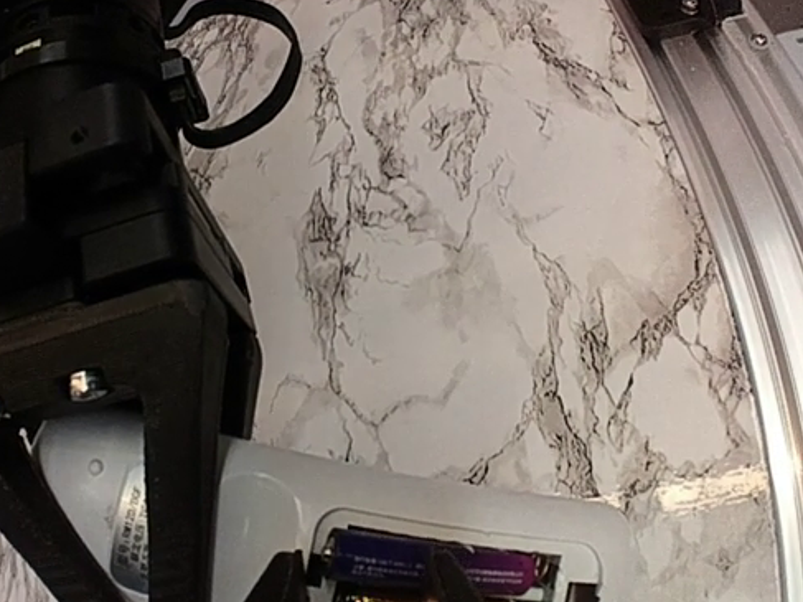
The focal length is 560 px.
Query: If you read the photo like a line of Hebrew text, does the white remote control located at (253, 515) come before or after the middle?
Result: after
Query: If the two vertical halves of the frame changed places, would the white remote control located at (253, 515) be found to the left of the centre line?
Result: no
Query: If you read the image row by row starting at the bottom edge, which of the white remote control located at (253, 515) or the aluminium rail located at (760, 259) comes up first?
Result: the white remote control
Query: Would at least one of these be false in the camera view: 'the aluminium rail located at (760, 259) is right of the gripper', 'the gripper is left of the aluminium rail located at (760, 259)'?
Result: no
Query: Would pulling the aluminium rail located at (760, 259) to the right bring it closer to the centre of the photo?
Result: no
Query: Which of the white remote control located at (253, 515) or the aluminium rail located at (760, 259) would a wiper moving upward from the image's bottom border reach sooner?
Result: the white remote control
